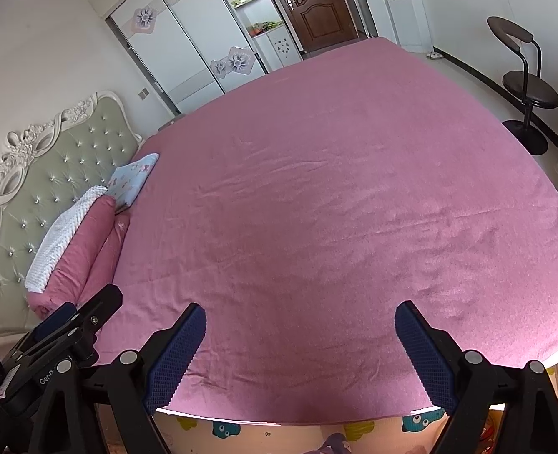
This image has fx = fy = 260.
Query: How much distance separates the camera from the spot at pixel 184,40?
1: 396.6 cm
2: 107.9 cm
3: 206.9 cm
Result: 3: 206.9 cm
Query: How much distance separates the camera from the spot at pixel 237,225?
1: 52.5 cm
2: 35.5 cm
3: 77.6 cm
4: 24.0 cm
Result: 3: 77.6 cm
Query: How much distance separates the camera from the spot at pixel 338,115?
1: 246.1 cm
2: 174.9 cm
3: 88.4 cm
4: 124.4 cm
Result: 3: 88.4 cm
